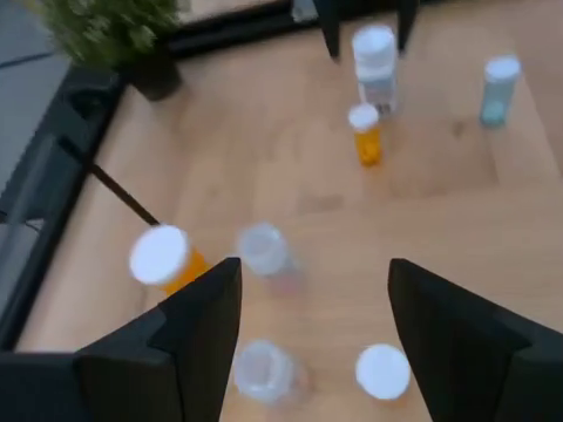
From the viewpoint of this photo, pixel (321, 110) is 17.5 inches away.
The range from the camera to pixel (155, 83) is 21.0 inches.
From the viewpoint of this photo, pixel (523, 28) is 16.4 inches away.
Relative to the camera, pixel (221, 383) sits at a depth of 3.3 inches.
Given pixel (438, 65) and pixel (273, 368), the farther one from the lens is pixel (438, 65).
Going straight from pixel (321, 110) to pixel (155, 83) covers 9.8 inches.
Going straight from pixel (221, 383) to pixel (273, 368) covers 5.1 inches.
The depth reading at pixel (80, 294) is 16.2 inches.
